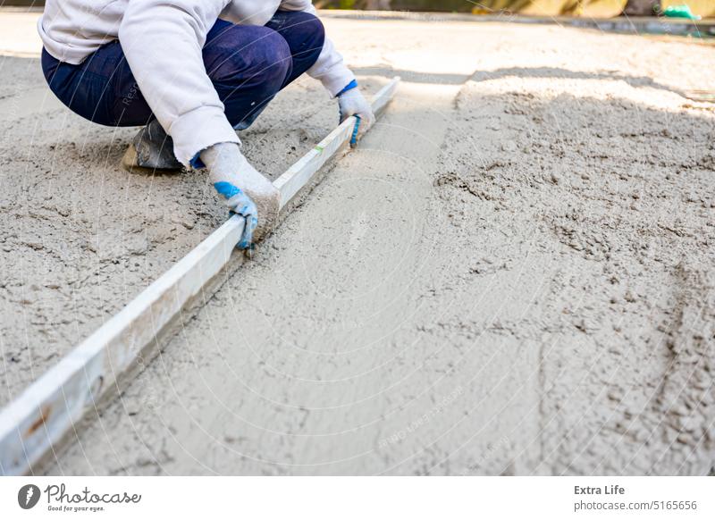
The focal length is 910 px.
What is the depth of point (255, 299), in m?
1.665
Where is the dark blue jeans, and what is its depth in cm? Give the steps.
Position in the image: (224, 64)
Edges: (55, 94), (321, 48)
Size in the image = sqrt((321 - 55)^2 + (94 - 48)^2) = 270 px
Real size ≈ 57.2 cm
Distance from the camera = focal length * real size / size in the image = 910 * 57.2 / 270 = 192.8 cm
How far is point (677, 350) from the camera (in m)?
1.526
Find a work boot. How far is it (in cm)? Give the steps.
Position in the image: (151, 150)
Edges: (124, 154), (172, 148)
Size in the image = sqrt((172 - 124)^2 + (154 - 148)^2) = 48 px
Real size ≈ 10.8 cm
Distance from the camera = focal length * real size / size in the image = 910 * 10.8 / 48 = 204.8 cm
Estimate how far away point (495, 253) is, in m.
1.811
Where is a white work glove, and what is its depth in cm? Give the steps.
Position in the image: (242, 190)
Edges: (215, 145), (266, 230)
Size in the image = sqrt((266 - 215)^2 + (230 - 145)^2) = 99 px
Real size ≈ 18.8 cm
Distance from the camera = focal length * real size / size in the image = 910 * 18.8 / 99 = 172.8 cm
